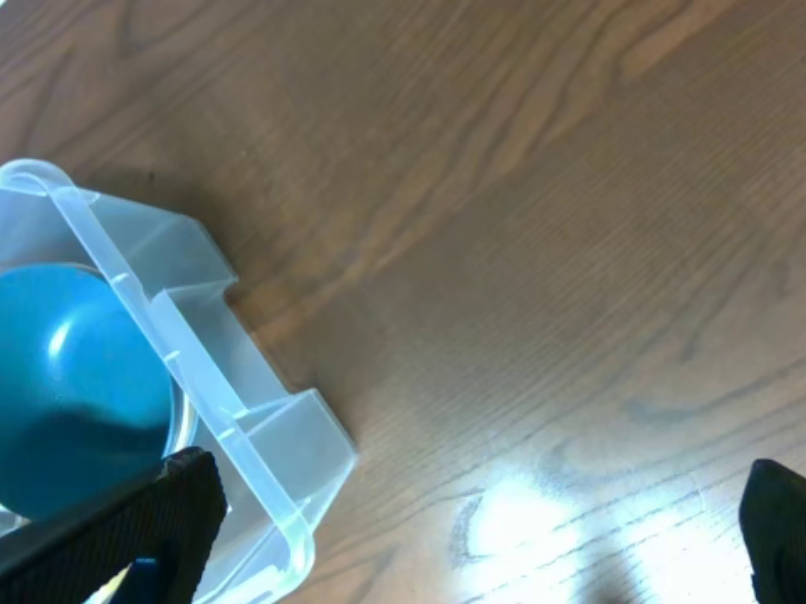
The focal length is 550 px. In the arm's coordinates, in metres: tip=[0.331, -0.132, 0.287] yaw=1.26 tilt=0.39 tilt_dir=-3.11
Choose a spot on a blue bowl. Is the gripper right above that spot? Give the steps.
Blue bowl: pixel (54, 374)
Spot straight below the gripper: (533, 325)
Gap right in the image ≈ -0.355 m
Gap up in the image ≈ -0.042 m
Image right, in the arm's axes = (cos(yaw), sin(yaw)) = (cos(1.26), sin(1.26)) = (0.306, 0.952)
Image up, in the arm's axes = (-sin(yaw), cos(yaw)) = (-0.952, 0.306)
Move = gap right × image right + gap up × image up = -0.355 × (0.306, 0.952) + (-0.042) × (-0.952, 0.306) = (-0.069, -0.351) m
Target = tip + move = (0.331, -0.132) + (-0.069, -0.351) = (0.262, -0.483) m
Length of the move = √((-0.069)² + (-0.351)²) = 0.358 m
Lined up (within 0.02 m)? 0.358 ≥ 0.02, so no
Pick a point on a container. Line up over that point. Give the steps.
Container: pixel (29, 220)
Spot straight below the gripper: (533, 325)
Gap right in the image ≈ -0.296 m
Gap up in the image ≈ 0.067 m
Image right, in the arm's axes = (cos(yaw), sin(yaw)) = (cos(1.26), sin(1.26)) = (0.306, 0.952)
Image up, in the arm's axes = (-sin(yaw), cos(yaw)) = (-0.952, 0.306)
Move = gap right × image right + gap up × image up = -0.296 × (0.306, 0.952) + 0.067 × (-0.952, 0.306) = (-0.154, -0.261) m
Target = tip + move = (0.331, -0.132) + (-0.154, -0.261) = (0.177, -0.393) m
Length of the move = √((-0.154)² + (-0.261)²) = 0.303 m
Lined up before moving (within 0.02 m)? 0.303 ≥ 0.02, so no
